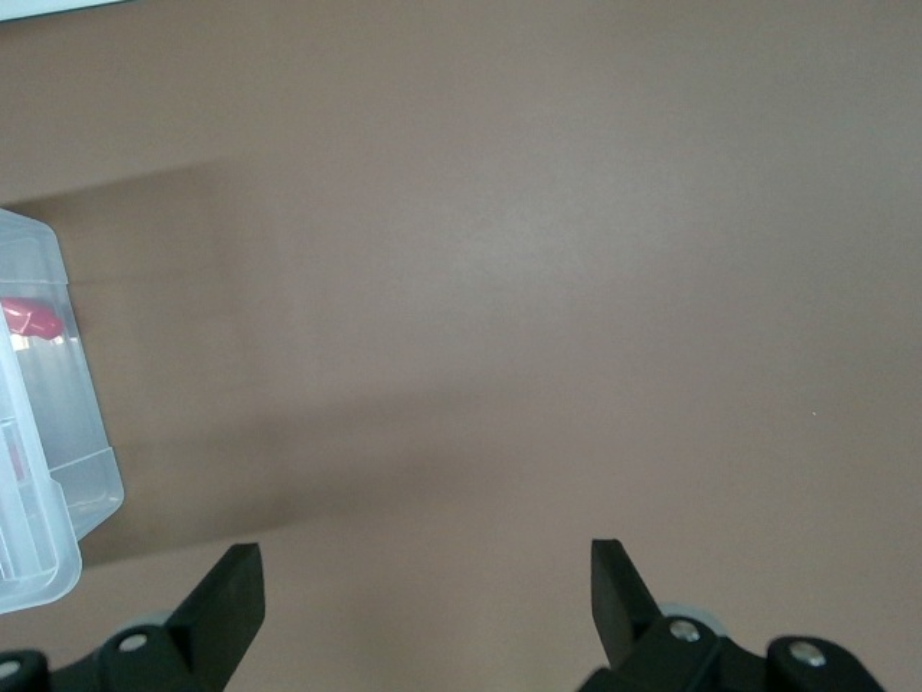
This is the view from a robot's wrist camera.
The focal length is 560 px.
How far should the end effector advance along its axis to be level with the box at column 49, row 508, in inches? 11
Should the TCP slide left or right to align with the box at column 49, row 508? left
